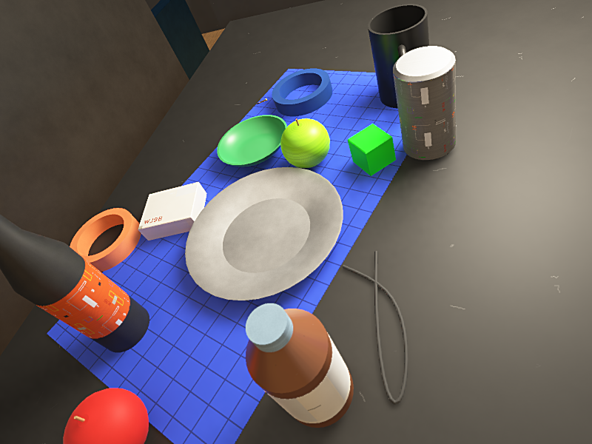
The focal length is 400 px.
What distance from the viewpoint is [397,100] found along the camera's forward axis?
46.9 centimetres

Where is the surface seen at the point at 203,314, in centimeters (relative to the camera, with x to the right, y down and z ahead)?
(-10.8, 10.8, 46.2)

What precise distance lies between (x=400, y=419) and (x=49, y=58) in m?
0.911

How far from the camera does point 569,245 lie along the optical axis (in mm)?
384

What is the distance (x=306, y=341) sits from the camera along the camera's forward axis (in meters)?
0.281

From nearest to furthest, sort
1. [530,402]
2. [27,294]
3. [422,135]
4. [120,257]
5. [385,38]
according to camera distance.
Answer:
[530,402] < [27,294] < [422,135] < [385,38] < [120,257]

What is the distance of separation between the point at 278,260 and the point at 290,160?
0.148m

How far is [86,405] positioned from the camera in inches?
14.04

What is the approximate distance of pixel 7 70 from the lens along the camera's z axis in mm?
738

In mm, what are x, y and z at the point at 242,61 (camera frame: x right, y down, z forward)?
(-116, -348, 861)

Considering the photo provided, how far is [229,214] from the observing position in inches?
21.52

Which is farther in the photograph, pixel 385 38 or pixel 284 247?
pixel 385 38

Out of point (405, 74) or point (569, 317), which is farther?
point (405, 74)

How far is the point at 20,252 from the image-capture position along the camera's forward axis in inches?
13.75

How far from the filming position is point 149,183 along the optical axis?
2.196 feet

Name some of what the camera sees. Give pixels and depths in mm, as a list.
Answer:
- bowl [251, 140]: 649 mm
- mug [395, 43]: 518 mm
- box [172, 211]: 558 mm

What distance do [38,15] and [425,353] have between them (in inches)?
36.53

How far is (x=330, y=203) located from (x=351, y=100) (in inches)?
9.33
